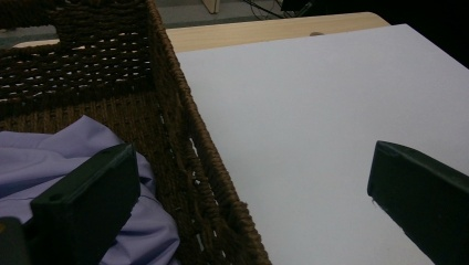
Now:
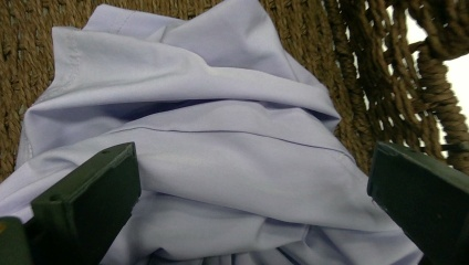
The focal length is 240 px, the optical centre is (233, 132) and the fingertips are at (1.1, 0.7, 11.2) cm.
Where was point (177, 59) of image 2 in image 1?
[40, 155]
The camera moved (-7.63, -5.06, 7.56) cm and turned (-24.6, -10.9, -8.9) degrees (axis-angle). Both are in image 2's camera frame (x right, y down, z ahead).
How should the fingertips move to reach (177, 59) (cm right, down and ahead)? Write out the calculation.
Match in image 1: (40, 155)
Lens distortion: small
Corrected for the turn = (40, 155) rotated by (24.6, 10.9, 8.9) degrees = (102, 26)
Parallax in x = 102 - 177 = -75 px
Pixels from centre = 102 - 233 = -131 px
Depth = (focal length * move right - pixels from centre * move ahead) / parallax = (240 * (-7.63) - (-131) * 7.56) / (-75) = (-1831.2 - (-990.36)) / (-75) = -840.84 / (-75) = 11.2 cm
Right of the camera = (x - centre x) * depth / focal length = (177 - 233) * 11.2 / 240 = -2.6 cm
Down from the camera = (y - centre y) * depth / focal length = (59 - 132) * 11.2 / 240 = -3.4 cm
From the fingertips = (right, down, depth) - fingertips = (-2.6, -3.4, 11.2) - (1.1, 0.7, 11.2) = (-3.7, -4.1, 0.0) cm
Would the fingertips close on that exact spot? no
